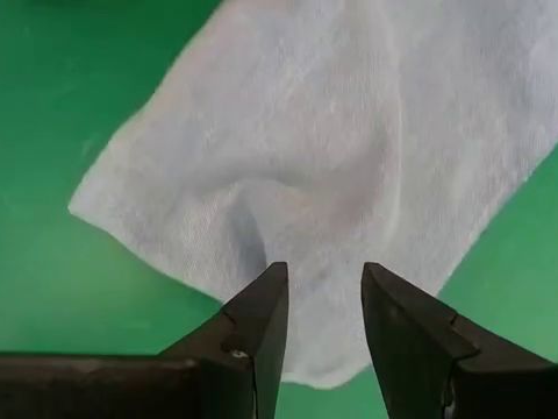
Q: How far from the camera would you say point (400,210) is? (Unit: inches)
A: roughly 8.5 inches
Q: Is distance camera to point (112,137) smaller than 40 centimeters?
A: yep
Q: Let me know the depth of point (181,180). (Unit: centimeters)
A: roughly 20.1 centimeters
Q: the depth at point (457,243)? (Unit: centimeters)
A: roughly 22.2 centimeters
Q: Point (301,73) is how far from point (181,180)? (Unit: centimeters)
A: roughly 8.8 centimeters
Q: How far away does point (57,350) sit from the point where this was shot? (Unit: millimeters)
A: roughly 194 millimeters
